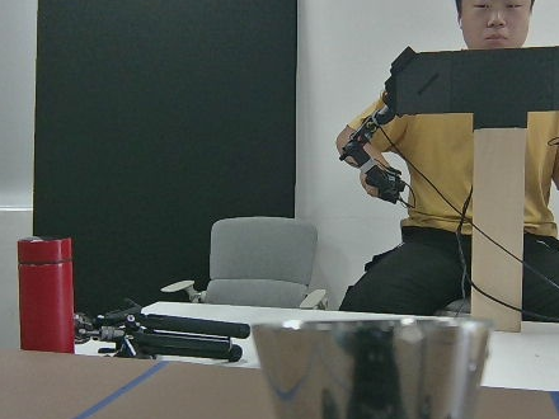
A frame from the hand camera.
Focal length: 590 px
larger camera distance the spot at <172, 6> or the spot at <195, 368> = The spot at <172, 6>
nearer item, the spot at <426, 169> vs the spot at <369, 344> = The spot at <369, 344>
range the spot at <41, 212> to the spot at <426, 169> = 182 centimetres
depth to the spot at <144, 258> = 257 centimetres
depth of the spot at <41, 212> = 269 centimetres
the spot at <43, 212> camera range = 268 centimetres
